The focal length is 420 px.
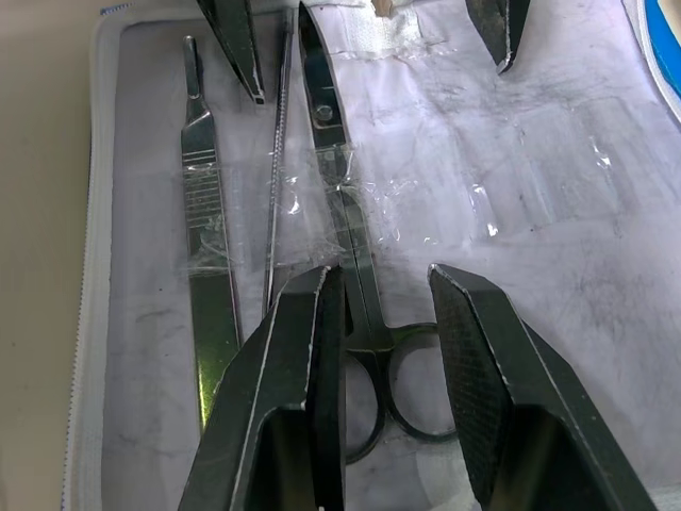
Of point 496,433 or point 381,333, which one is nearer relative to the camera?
point 496,433

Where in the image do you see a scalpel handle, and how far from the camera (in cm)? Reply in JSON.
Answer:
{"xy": [205, 225], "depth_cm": 10.4}

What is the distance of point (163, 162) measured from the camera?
10.9 cm

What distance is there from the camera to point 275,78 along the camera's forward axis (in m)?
0.122

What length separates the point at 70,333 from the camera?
9.2 cm

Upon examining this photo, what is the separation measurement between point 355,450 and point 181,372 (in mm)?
43

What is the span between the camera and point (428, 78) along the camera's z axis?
0.121 metres

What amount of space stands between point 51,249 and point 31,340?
21 millimetres

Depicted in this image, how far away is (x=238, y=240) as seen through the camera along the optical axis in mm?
104

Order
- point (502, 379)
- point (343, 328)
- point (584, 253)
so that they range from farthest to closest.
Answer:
1. point (584, 253)
2. point (343, 328)
3. point (502, 379)

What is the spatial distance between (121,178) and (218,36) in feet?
0.155

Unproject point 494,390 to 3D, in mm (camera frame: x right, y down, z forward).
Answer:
(23, 21, 63)

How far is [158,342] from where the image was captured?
0.094m

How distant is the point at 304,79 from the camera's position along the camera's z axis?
0.121m

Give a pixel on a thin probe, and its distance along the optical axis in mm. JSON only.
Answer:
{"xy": [277, 160], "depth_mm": 112}

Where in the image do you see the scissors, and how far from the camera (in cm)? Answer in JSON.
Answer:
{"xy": [351, 250], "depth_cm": 10.4}

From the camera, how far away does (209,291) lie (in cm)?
9.9

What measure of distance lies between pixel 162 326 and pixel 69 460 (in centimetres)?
3.2

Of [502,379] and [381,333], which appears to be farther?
[381,333]

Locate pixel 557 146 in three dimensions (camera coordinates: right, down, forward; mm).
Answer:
(61, -30, 117)
